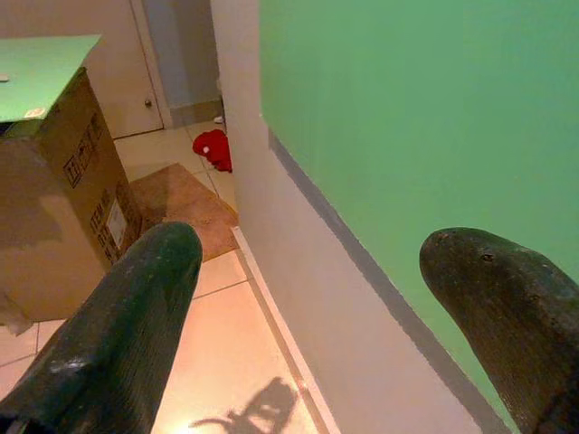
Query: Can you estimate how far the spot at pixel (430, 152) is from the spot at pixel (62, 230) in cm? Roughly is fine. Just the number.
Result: 74
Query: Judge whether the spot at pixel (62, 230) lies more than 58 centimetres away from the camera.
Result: Yep
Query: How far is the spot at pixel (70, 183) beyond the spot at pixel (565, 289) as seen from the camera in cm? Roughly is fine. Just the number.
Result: 62
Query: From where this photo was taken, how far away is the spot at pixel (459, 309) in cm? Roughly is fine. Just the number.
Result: 9
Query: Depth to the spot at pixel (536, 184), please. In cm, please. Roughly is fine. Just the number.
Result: 16
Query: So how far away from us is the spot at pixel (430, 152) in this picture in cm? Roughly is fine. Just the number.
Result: 22
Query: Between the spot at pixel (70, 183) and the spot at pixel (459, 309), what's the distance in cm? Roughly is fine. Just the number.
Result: 76
